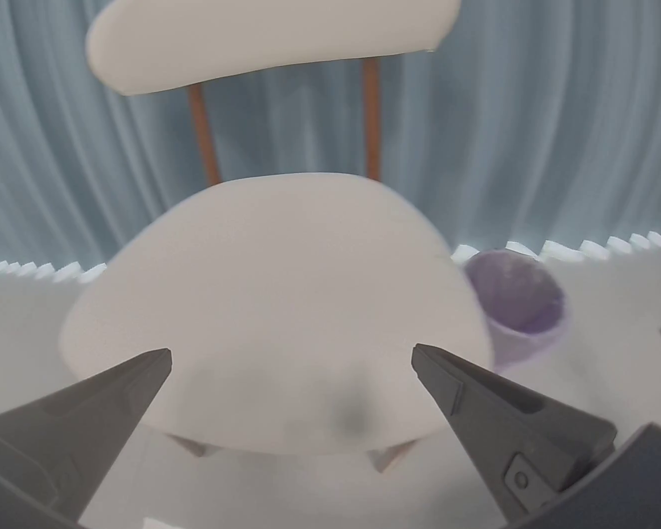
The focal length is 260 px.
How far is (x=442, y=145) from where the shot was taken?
0.570 meters

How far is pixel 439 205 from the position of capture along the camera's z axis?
675 millimetres

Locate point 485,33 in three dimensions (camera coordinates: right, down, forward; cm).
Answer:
(32.8, -42.5, 35.0)

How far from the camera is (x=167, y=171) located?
522mm

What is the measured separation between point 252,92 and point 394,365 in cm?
57.2

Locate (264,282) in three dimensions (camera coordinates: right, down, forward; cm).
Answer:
(-6.0, 1.7, 23.4)

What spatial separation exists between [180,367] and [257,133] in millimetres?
539

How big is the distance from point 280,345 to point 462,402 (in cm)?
13.8

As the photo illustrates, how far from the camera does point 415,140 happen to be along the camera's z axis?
0.561m

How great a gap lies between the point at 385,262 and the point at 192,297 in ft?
0.598

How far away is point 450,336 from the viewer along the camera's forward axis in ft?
0.618

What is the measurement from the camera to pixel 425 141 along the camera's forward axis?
593 mm

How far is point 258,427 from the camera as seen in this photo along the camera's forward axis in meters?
0.153

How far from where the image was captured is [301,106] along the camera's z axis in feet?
1.461

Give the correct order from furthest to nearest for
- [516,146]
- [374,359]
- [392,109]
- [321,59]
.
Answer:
[516,146] → [392,109] → [321,59] → [374,359]

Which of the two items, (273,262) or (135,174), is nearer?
(273,262)

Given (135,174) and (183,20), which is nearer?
(183,20)

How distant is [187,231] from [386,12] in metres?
0.371

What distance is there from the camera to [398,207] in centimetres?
31.3

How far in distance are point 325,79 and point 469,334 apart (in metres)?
0.495

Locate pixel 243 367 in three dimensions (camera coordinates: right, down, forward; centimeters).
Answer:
(-6.0, 7.5, 17.6)

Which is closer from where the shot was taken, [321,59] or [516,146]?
[321,59]

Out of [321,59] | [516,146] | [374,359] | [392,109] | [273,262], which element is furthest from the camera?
[516,146]
